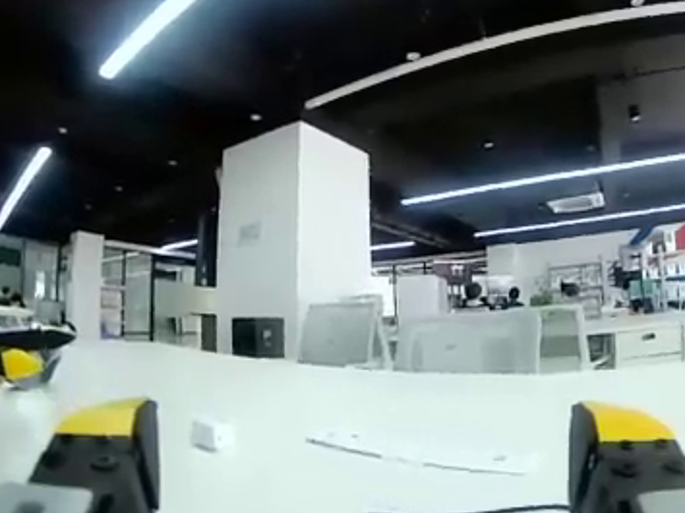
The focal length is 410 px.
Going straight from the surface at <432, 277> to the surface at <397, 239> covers 2.62 m.
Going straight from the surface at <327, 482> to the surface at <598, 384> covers 0.63 m.
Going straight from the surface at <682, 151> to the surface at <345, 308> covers 4.62 m.
